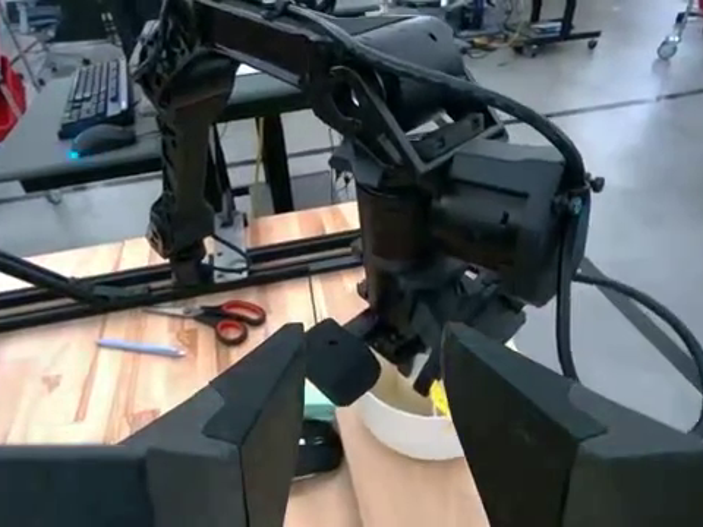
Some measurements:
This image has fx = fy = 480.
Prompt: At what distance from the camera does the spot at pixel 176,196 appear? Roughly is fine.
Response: 23 inches, roughly.

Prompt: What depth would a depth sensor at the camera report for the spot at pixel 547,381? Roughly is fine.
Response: It's 3 inches away.

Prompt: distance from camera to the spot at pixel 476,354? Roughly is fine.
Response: Approximately 3 inches.

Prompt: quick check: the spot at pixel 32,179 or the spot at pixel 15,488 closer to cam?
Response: The spot at pixel 15,488 sits closer.

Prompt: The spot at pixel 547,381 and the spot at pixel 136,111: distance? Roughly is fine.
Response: Looks like 44 inches.

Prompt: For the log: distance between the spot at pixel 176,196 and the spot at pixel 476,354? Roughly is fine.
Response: Straight line: 22 inches.

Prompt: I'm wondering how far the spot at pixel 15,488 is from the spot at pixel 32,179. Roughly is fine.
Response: Straight line: 42 inches.

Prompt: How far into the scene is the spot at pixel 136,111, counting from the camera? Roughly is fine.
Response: It's about 40 inches away.

